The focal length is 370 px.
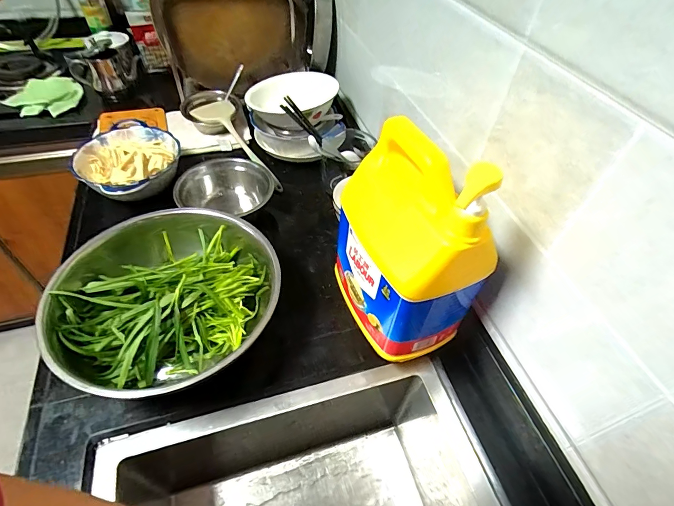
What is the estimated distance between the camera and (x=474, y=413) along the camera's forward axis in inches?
20.34

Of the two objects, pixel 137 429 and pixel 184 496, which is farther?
pixel 184 496

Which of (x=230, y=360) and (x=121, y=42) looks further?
(x=121, y=42)

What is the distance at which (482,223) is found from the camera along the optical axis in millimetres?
347

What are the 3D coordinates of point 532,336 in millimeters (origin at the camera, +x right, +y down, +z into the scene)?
(227, 96, 431)

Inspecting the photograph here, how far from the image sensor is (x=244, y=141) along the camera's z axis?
2.859ft

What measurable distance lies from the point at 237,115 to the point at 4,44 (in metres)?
0.88

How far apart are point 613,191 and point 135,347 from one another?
0.55 metres

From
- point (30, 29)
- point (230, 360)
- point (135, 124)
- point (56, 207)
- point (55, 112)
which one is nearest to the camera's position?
point (230, 360)

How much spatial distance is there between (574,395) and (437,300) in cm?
16.9

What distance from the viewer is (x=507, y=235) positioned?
1.407 ft

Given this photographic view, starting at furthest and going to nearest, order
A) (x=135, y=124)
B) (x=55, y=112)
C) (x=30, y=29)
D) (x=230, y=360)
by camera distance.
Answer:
(x=30, y=29)
(x=55, y=112)
(x=135, y=124)
(x=230, y=360)

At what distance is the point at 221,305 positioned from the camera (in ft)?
1.71

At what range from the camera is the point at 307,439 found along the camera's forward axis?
0.60 metres

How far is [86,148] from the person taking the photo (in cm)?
72.6

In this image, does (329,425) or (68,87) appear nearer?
(329,425)

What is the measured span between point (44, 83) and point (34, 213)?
0.34 m

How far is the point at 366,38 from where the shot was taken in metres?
0.83

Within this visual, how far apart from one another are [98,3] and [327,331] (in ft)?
3.94

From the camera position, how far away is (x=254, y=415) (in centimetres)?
48.1

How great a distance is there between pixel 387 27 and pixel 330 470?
884 millimetres

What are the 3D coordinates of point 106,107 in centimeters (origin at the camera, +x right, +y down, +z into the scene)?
(-61.3, -38.7, 99.0)

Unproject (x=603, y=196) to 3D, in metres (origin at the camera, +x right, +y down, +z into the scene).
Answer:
(0.227, -0.048, 0.318)
